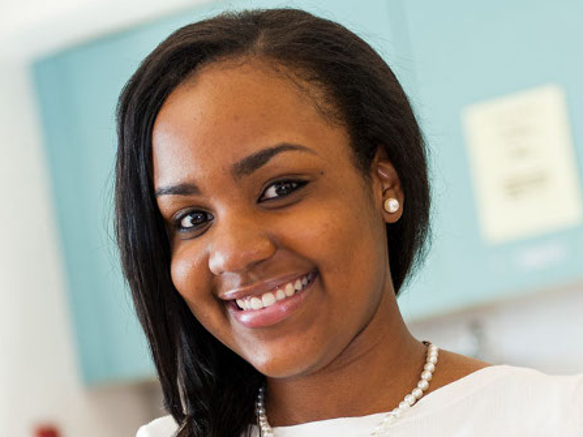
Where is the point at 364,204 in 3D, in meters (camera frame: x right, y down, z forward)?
(0.05, -0.01, 0.92)

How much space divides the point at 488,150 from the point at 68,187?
3.59 feet

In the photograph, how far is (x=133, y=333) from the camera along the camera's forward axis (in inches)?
120

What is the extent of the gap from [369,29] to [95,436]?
1.26 metres

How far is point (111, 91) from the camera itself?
3079 millimetres

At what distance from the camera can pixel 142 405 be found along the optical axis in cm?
346

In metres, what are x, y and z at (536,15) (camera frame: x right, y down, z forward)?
(0.50, -0.42, 2.59)

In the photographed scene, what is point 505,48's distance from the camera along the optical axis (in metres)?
2.63

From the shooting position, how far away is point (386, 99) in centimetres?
97

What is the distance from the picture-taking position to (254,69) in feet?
3.01

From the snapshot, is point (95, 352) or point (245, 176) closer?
point (245, 176)

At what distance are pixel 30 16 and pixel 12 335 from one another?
740 mm

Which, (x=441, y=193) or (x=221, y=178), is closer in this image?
(x=221, y=178)

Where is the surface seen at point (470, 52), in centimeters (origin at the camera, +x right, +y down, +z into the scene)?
(38, -35, 267)

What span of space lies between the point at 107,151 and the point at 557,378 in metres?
2.24

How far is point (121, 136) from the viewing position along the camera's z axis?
37.8 inches

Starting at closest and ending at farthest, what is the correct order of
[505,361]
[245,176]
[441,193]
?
[245,176]
[441,193]
[505,361]

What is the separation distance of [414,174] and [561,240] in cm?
166

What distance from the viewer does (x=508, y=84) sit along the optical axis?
264 centimetres

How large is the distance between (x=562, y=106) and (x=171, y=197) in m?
1.81

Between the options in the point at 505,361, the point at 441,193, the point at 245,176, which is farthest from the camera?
the point at 505,361

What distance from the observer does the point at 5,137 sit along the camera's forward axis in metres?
3.14

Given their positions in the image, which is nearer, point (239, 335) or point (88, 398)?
point (239, 335)
